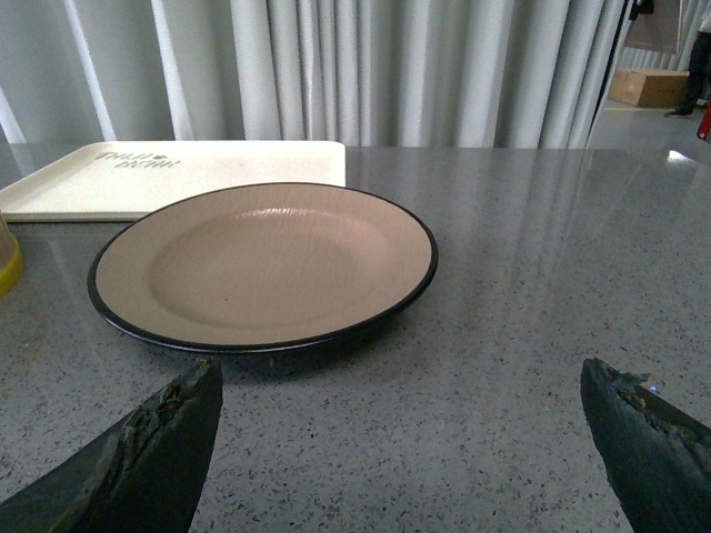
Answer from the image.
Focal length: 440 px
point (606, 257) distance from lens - 39.4 cm
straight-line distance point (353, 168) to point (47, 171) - 39.1 cm
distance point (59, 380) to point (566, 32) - 72.9 cm
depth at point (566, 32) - 62.9 cm
